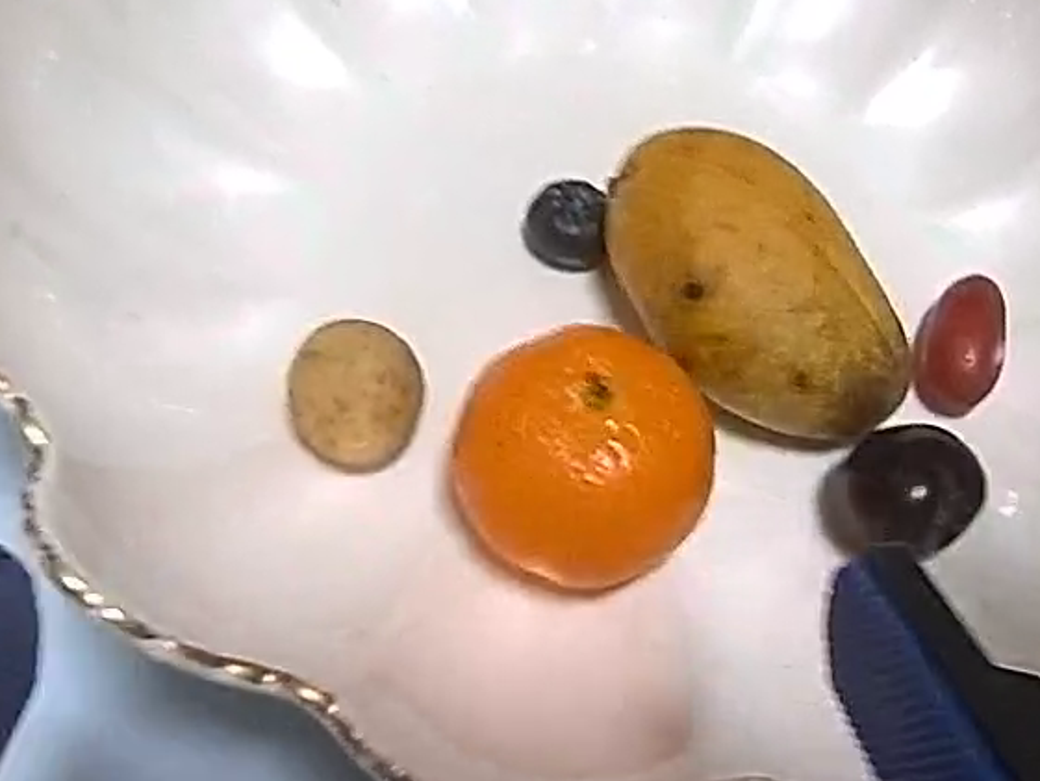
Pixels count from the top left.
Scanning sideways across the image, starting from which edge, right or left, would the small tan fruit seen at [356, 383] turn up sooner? left
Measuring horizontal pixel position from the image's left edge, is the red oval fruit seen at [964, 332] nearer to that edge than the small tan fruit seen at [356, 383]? no
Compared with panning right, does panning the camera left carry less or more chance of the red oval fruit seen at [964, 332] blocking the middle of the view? less
